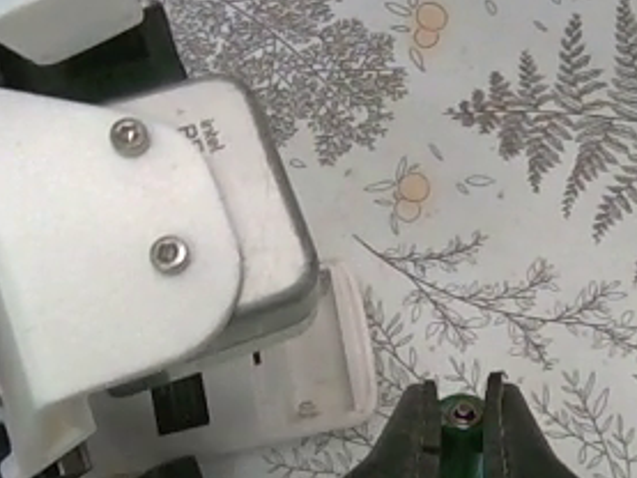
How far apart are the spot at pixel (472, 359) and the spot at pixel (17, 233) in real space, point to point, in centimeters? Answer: 17.4 cm
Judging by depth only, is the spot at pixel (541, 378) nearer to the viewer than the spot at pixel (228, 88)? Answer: no
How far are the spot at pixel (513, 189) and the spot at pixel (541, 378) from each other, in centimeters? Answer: 6.2 cm
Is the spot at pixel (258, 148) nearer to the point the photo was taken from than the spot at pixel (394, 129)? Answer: yes
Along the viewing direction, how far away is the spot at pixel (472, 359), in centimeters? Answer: 28.1 cm
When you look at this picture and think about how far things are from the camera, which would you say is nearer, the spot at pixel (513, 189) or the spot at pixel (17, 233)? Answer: the spot at pixel (17, 233)
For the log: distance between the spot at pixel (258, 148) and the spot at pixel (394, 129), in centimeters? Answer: 16.7 cm
